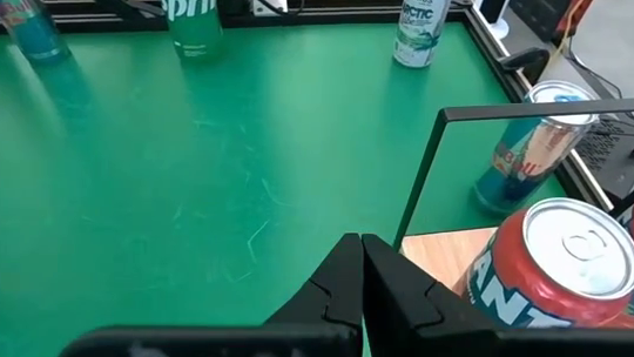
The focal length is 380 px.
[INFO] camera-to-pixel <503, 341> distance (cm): 3.6
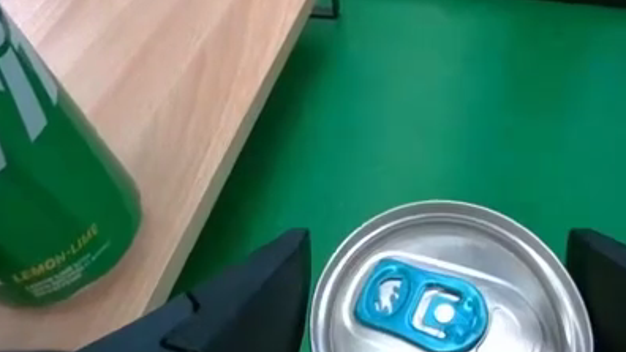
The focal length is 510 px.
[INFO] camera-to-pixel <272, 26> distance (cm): 30.9
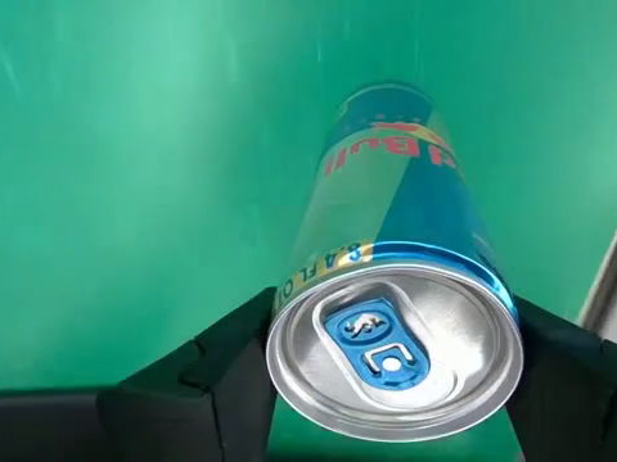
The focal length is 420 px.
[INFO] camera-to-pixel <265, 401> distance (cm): 8.3
